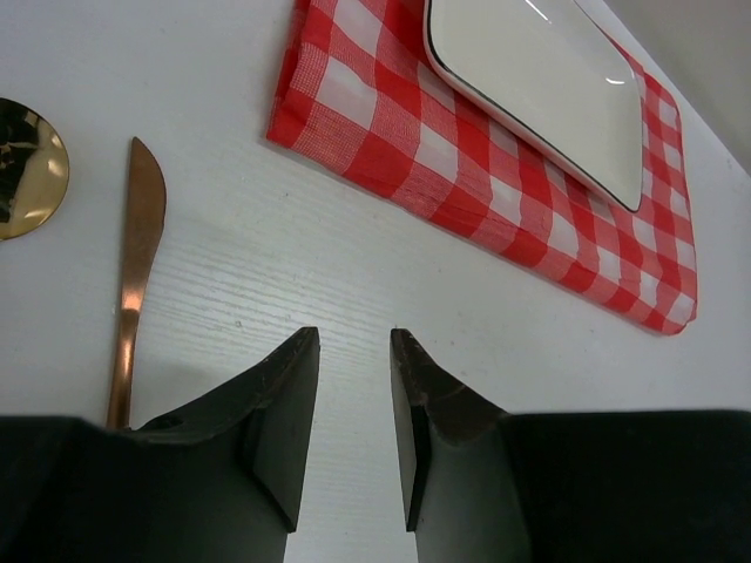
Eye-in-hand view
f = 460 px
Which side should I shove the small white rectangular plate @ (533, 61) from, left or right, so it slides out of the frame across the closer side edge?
Left
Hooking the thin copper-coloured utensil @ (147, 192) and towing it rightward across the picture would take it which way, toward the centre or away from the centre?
Toward the centre
